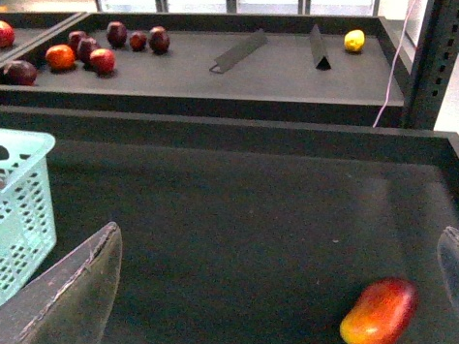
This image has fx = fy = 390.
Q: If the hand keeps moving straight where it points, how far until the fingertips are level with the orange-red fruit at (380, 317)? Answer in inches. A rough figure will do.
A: The orange-red fruit at (380, 317) is 9 inches ahead.
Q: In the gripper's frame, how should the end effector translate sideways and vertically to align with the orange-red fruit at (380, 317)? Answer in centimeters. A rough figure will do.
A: It's 15 centimeters to the right and 32 centimeters down in the gripper's frame.
